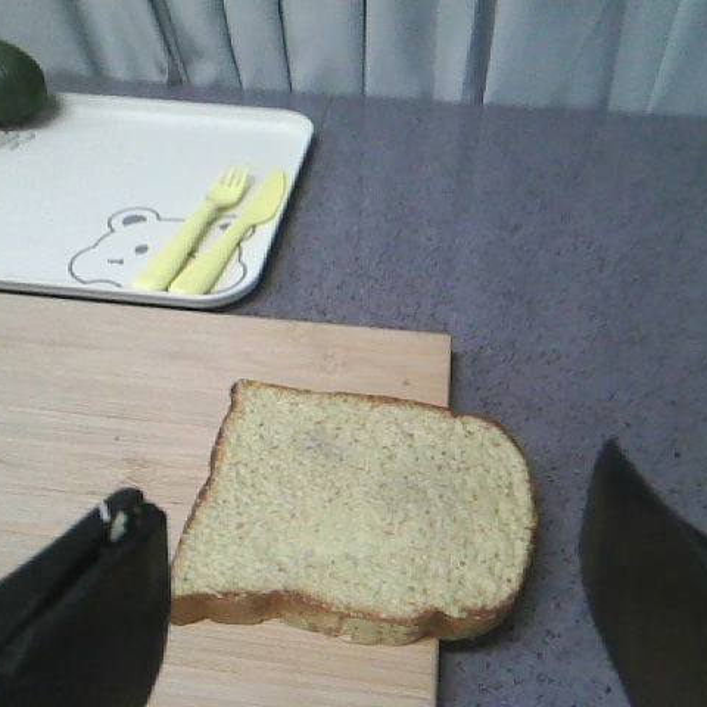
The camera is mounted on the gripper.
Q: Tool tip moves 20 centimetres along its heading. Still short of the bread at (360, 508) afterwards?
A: No.
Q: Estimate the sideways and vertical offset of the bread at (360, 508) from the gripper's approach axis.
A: 0.2 centimetres to the left, 10.6 centimetres down.
